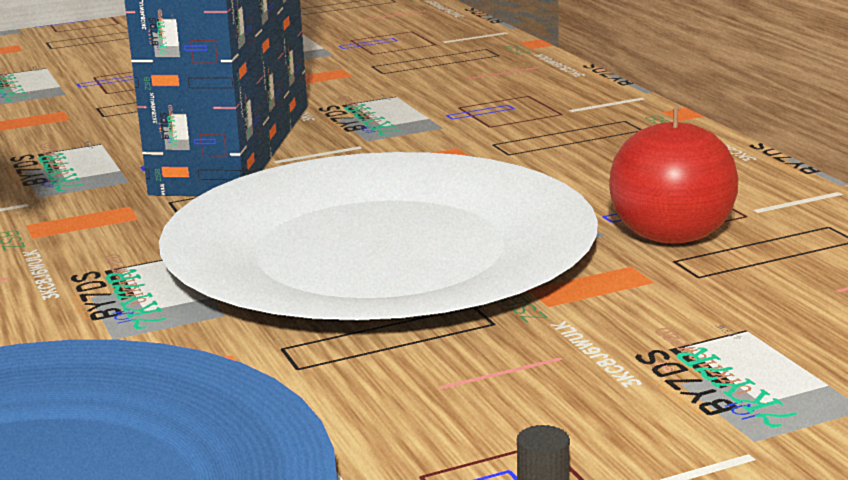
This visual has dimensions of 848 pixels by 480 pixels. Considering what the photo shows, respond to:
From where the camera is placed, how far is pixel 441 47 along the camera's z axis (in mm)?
1098

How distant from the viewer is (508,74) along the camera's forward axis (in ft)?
3.354

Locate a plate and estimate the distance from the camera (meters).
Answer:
[378, 235], 0.740 meters

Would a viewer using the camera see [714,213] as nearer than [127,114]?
Yes

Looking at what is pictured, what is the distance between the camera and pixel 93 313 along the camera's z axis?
67.4cm

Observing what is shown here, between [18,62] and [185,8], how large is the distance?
38.1cm

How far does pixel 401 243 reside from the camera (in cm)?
72.9

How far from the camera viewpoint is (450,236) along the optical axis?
735 mm

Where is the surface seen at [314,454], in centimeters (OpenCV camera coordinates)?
(-4.0, 7.9, 52.2)

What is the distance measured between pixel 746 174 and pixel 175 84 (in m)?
0.329

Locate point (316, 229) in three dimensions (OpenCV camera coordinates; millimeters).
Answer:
(-57, -6, 751)

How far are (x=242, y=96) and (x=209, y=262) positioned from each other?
5.57 inches

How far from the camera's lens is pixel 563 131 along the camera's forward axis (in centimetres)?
89.9

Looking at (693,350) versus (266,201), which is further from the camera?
(266,201)

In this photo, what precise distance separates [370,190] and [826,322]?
0.888 ft

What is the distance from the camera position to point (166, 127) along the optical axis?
2.623 feet

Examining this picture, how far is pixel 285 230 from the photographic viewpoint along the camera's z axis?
751 millimetres

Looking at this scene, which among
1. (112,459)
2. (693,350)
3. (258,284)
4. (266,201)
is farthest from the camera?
(266,201)
